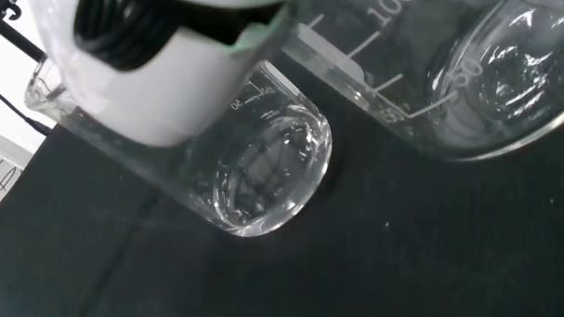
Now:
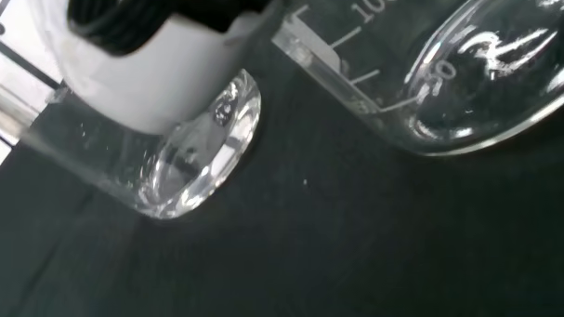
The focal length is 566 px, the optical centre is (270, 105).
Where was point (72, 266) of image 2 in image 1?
[146, 266]
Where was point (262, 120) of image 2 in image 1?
[336, 155]
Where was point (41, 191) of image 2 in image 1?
[94, 184]
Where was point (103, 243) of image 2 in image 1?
[178, 249]
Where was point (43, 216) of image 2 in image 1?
[102, 211]
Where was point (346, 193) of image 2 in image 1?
[430, 243]
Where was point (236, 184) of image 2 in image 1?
[315, 215]
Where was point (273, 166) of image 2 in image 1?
[353, 204]
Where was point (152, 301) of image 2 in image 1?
[242, 313]
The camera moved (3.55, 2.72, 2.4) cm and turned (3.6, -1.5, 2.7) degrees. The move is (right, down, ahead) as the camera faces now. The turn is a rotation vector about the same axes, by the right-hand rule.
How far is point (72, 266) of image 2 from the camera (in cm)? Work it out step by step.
Same point in image 1: (146, 266)
Lens distortion: small
Without the rotation = (146, 266) rotated by (-3.6, 1.5, -2.7) degrees = (168, 310)
Parallax in x = 168 - 72 = 96 px
Pixels from centre = 168 - 270 = -102 px
Depth = (focal length * move right - pixels from centre * move ahead) / parallax = (566 * 3.55 - (-102) * 2.4) / 96 = (2009.3 - (-244.8)) / 96 = 2254.1 / 96 = 23.5 cm
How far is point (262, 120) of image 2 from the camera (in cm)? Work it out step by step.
Same point in image 1: (336, 155)
Lens distortion: small
Without the rotation = (336, 155) rotated by (-3.6, 1.5, -2.7) degrees = (355, 188)
Parallax in x = 355 - 262 = 93 px
Pixels from centre = 355 - 270 = 85 px
Depth = (focal length * move right - pixels from centre * move ahead) / parallax = (566 * 3.55 - 85 * 2.4) / 93 = (2009.3 - 204) / 93 = 1805.3 / 93 = 19.4 cm
